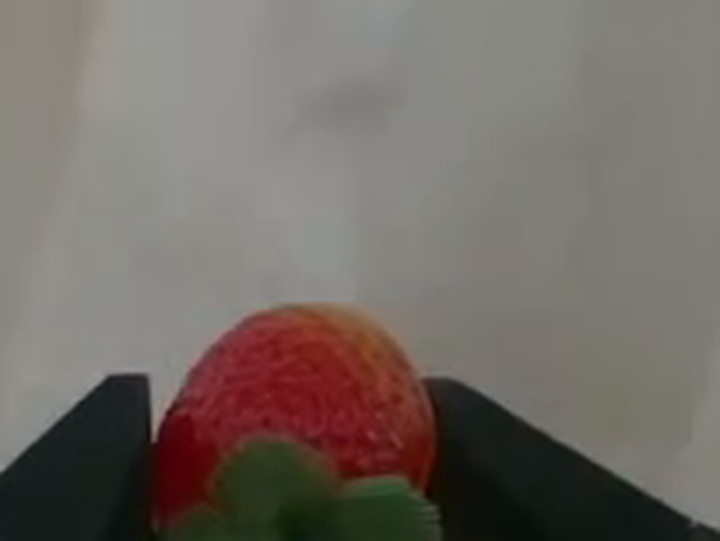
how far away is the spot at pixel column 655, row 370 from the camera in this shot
6.1 in
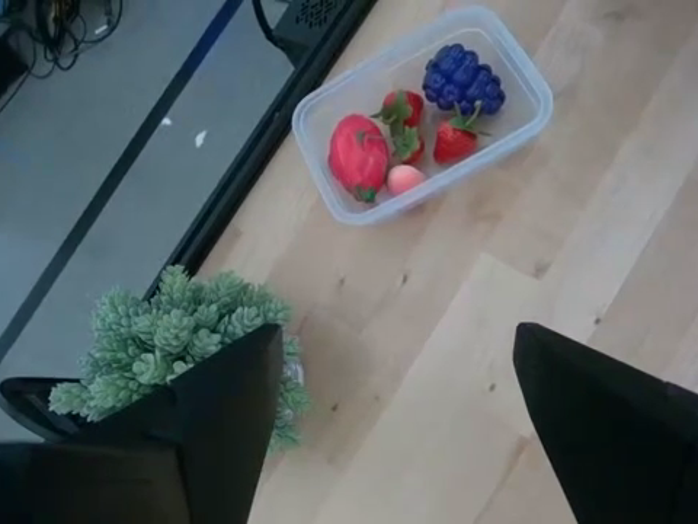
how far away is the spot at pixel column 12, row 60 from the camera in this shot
79.3 in
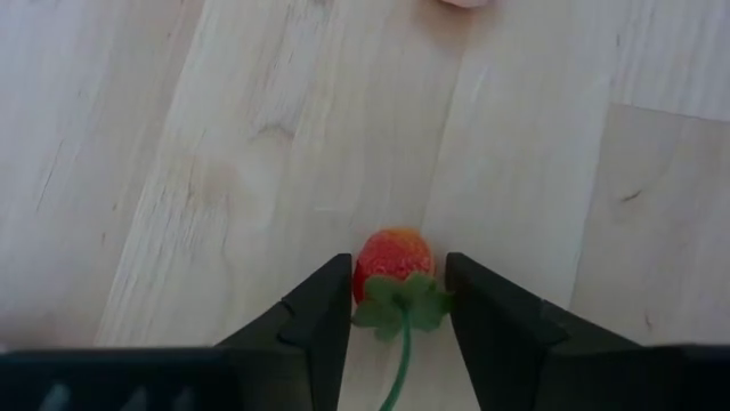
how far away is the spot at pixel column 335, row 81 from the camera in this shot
4.8 in
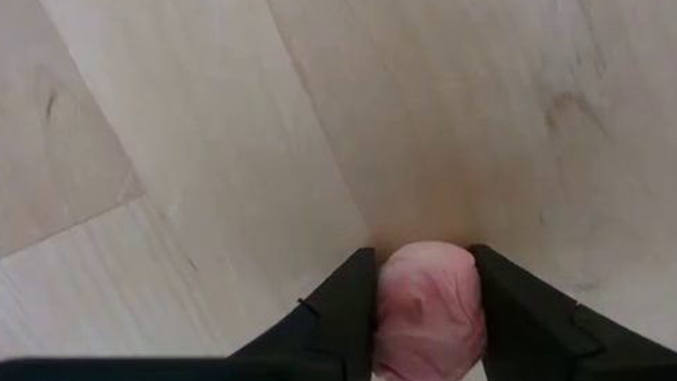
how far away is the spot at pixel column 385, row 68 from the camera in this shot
3.3 in
